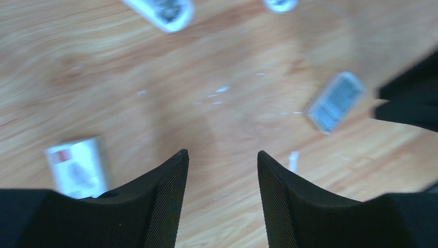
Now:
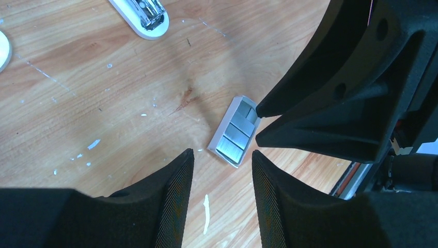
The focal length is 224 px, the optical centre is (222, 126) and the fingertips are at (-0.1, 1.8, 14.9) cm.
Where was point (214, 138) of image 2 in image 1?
[312, 105]
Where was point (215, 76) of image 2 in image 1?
[324, 51]
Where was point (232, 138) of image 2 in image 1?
[327, 109]
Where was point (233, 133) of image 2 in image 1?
[329, 104]
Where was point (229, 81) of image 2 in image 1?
[336, 58]
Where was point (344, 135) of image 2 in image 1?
out of view
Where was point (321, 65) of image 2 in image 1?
out of view
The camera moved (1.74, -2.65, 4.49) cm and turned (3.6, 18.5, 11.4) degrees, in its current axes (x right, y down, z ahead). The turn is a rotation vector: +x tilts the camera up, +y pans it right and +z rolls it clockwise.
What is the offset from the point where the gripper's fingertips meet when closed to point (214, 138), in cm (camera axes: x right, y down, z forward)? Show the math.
In image 1: (312, 105)
Lens distortion: small
Corrected for the turn = (312, 105) rotated by (-3.6, -18.5, -11.4) degrees = (231, 111)
Parallax in y = 111 - 138 = -27 px
Pixels from centre = 111 - 126 = -15 px
Depth = (focal length × move down - pixels from centre × move ahead) / parallax = (224 × (-2.65) - (-15) × 4.49) / (-27) = (-593.6 - (-67.35)) / (-27) = -526.25 / (-27) = 19.5 cm
Right of the camera = (x - centre x) × depth / focal length = (214 - 222) × 19.5 / 224 = -0.7 cm
Down from the camera = (y - centre y) × depth / focal length = (138 - 126) × 19.5 / 224 = 1.0 cm
From the fingertips = (right, down, depth) - fingertips = (-0.7, 1.0, 19.5) - (-0.1, 1.8, 14.9) = (-0.6, -0.8, 4.6) cm
Is that point where the fingertips would close? no
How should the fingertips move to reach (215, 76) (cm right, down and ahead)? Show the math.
In image 1: (324, 51)
Lens distortion: small, but there's too little parallax to triangulate reliably
Estimated depth ≈ 19.7 cm
Right of the camera = (x - centre x) × depth / focal length = (215 - 222) × 19.7 / 224 = -0.6 cm
Down from the camera = (y - centre y) × depth / focal length = (76 - 126) × 19.7 / 224 = -4.4 cm
From the fingertips = (right, down, depth) - fingertips = (-0.6, -4.4, 19.7) - (-0.1, 1.8, 14.9) = (-0.5, -6.2, 4.8) cm
Is that point where the fingertips would close? no
